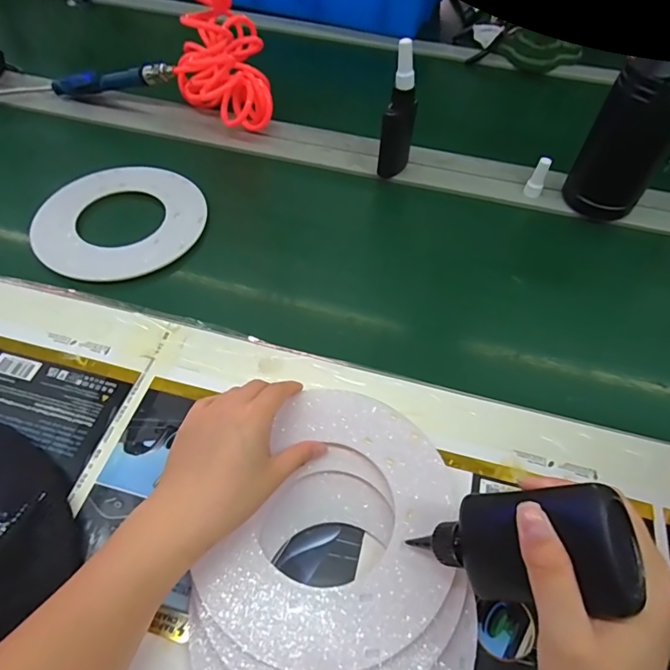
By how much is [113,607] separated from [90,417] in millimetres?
189

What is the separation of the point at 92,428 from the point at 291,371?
0.179 meters

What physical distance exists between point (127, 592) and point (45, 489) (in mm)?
142

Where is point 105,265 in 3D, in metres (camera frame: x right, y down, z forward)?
(-0.247, -0.075, 0.505)

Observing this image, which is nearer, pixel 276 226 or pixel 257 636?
pixel 257 636

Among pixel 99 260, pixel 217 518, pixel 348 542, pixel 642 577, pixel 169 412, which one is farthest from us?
pixel 99 260

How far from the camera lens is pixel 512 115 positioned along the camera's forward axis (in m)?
1.005

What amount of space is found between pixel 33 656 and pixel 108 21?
1477 millimetres

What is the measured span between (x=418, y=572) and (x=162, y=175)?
53.6cm

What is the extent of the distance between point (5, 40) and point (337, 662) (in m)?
1.500

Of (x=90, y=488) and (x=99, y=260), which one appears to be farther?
(x=99, y=260)

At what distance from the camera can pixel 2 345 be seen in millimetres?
450

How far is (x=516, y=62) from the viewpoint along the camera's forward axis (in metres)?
0.860

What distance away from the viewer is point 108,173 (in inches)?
23.63

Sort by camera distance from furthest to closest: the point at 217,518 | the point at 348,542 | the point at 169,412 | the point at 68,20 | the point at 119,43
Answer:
the point at 119,43 → the point at 68,20 → the point at 169,412 → the point at 348,542 → the point at 217,518

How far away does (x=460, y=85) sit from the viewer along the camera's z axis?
38.88 inches

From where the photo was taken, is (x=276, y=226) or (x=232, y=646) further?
(x=276, y=226)

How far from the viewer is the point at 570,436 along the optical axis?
0.416m

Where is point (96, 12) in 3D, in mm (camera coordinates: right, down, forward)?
(-611, -825, 1205)

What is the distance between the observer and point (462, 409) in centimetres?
42.9

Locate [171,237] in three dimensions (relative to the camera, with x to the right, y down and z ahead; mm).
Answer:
(-187, -112, 539)

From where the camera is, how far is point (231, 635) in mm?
304

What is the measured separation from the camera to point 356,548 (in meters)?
0.358
